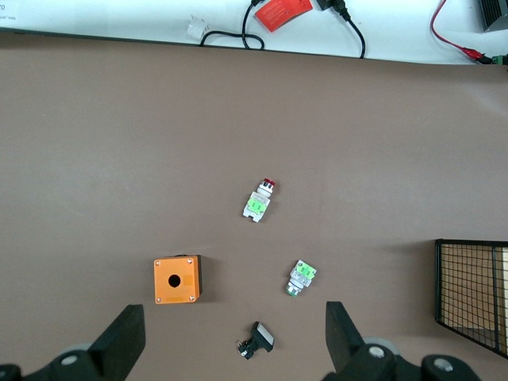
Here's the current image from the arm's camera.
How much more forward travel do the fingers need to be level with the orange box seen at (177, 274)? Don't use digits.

Fourteen inches.

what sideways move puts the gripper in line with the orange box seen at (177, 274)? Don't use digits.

Left by five inches.

